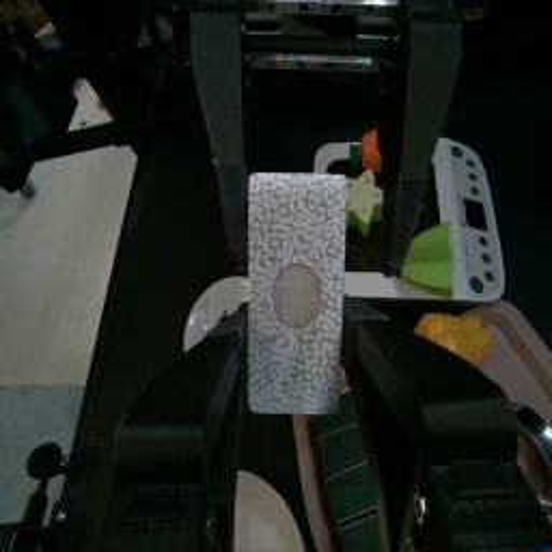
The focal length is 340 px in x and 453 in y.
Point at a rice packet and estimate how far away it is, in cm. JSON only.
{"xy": [294, 292], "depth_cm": 12.2}
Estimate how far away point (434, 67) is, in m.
0.14
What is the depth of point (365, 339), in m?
0.11
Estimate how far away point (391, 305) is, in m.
0.32
